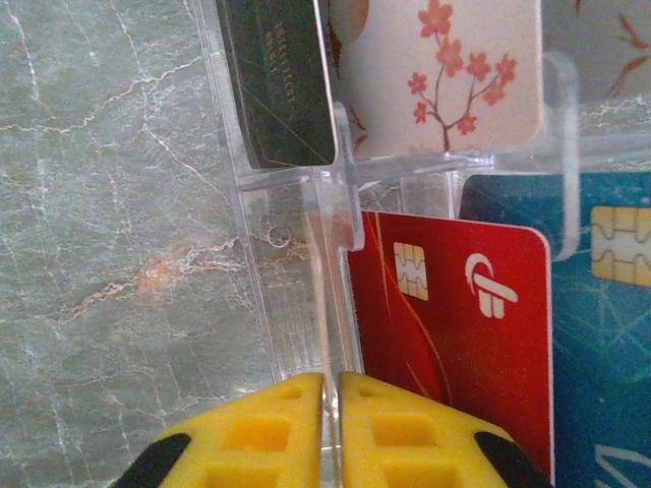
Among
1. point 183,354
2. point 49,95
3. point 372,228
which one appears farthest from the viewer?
point 183,354

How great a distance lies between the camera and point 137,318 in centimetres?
12.8

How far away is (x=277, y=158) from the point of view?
0.287 feet

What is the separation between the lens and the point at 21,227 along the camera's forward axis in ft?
0.391

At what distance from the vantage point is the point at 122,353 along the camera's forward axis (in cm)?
13.1

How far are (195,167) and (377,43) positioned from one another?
71 mm

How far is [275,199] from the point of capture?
0.399 feet

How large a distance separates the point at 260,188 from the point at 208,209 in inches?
0.69

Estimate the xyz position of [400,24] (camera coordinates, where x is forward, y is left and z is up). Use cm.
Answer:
(6.3, -1.1, 3.5)

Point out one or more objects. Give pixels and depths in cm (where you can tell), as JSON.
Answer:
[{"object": "credit cards", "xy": [448, 305], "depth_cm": 7.0}, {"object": "clear tray", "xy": [295, 305]}]

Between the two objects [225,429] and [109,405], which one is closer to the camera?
[225,429]

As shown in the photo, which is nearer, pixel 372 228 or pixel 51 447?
pixel 372 228

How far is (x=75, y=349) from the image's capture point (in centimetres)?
13.0

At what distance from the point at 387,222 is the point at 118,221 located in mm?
87

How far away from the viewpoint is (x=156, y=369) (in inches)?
5.23

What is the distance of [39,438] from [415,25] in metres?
0.170

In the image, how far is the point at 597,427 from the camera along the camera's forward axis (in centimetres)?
6.2

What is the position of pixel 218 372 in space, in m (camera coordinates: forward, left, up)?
(0.134, 0.038, -0.045)
